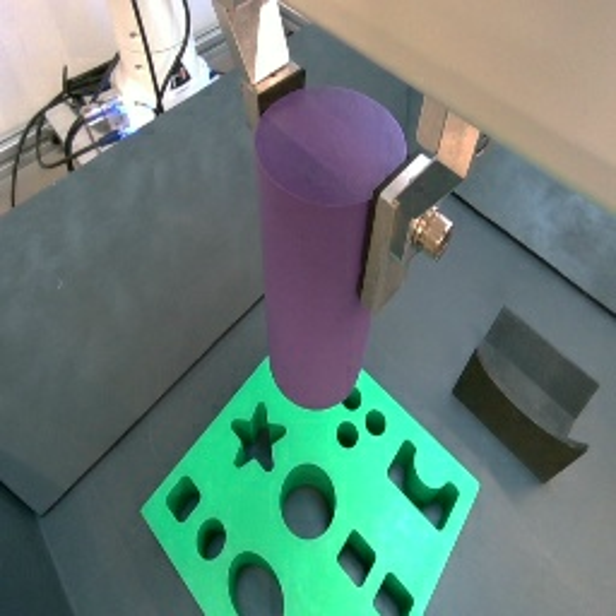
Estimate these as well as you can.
Operator: Ranking pixel (545, 480) and pixel (359, 246) by distance from the camera, which comes out farther?
Robot: From the camera's viewpoint, the farther of pixel (545, 480) and pixel (359, 246) is pixel (545, 480).
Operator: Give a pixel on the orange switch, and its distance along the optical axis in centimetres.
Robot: I can't find the orange switch in this picture.
Operator: Give the pixel coordinates of a green block.
Robot: (241, 518)
Operator: I want to know how far pixel (487, 492) is from the camera.
Robot: Relative to the camera, pixel (487, 492) sits at a depth of 40.7cm.
Operator: Where in the image can you see a tall matte purple cylinder peg?
Robot: (326, 241)
